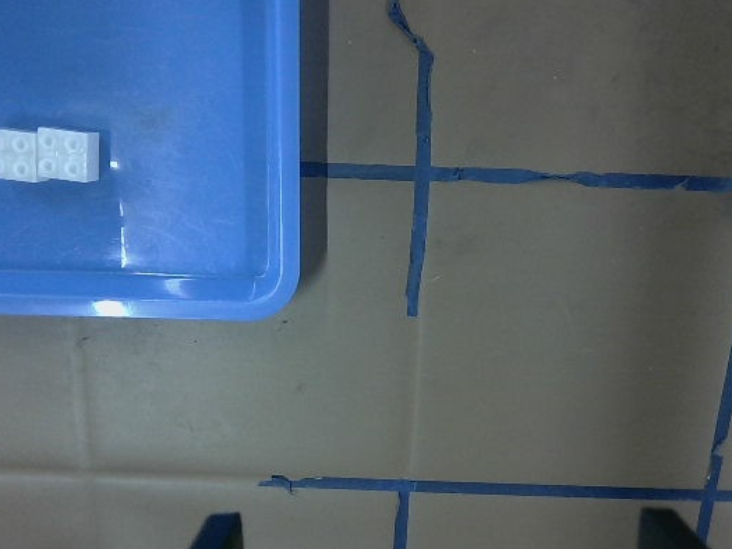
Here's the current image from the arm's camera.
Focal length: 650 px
is the spot at (375,293) closer than 230 mm to the camera
Return a boolean.
False
Where along the depth axis is the spot at (120,333), counting from the camera? Reply in plain English.
The camera sees the spot at (120,333) at a depth of 476 mm.
What is the distance between the camera and the spot at (304,275)? Reply in plain English.
The distance from the camera to the spot at (304,275) is 460 mm.
What's the camera's distance to the spot at (621,441)? Reply in plain English.
The spot at (621,441) is at a depth of 482 mm.
What's the range from the camera to the spot at (607,286)? Reply in plain English.
Measured from the camera, the spot at (607,286) is 455 mm away.
depth from camera for the spot at (690,298)
Reply in plain English.
The camera sees the spot at (690,298) at a depth of 455 mm.
How far would I have to move to get from the spot at (230,57) to the spot at (621,441) in a straight line? Reply in plain English.
Taking depth into account, the spot at (230,57) and the spot at (621,441) are 392 mm apart.
